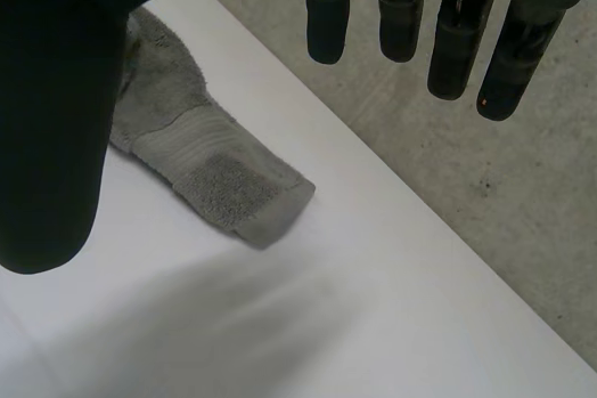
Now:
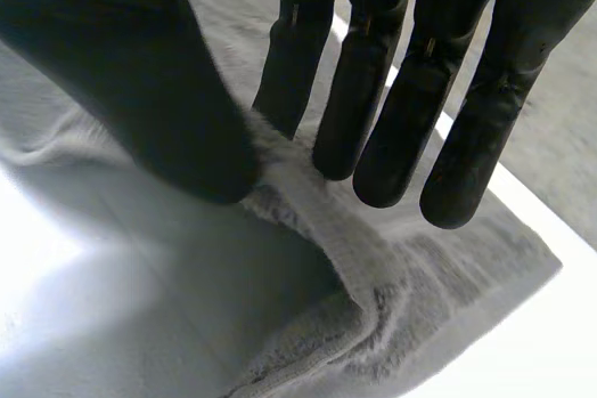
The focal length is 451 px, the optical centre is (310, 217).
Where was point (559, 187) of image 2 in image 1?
[517, 266]
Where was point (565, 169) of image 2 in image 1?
[522, 249]
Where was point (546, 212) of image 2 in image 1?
[504, 291]
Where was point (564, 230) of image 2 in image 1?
[521, 309]
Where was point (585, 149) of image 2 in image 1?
[539, 233]
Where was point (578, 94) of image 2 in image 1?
[532, 181]
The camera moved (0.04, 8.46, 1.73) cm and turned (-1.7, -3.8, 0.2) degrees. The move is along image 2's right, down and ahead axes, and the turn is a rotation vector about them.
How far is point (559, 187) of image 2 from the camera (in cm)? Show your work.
In image 1: (517, 266)
Lens distortion: small
Without the rotation = (517, 266) rotated by (1.7, 3.8, -0.2) degrees = (554, 253)
Parallax in y = 253 - 187 = 66 px
Pixels from centre = 253 - 217 = 36 px
Depth = (focal length · move down - pixels from centre · move ahead) / parallax = (451 · 8.46 - 36 · 1.73) / 66 = (3815.46 - 62.28) / 66 = 3753.18 / 66 = 56.9 cm
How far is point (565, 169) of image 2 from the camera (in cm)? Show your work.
In image 1: (522, 249)
Lens distortion: small
Without the rotation = (522, 249) rotated by (1.7, 3.8, -0.2) degrees = (559, 236)
Parallax in y = 236 - 169 = 67 px
Pixels from centre = 236 - 217 = 19 px
Depth = (focal length · move down - pixels from centre · move ahead) / parallax = (451 · 8.46 - 19 · 1.73) / 67 = (3815.46 - 32.87) / 67 = 3782.59 / 67 = 56.5 cm
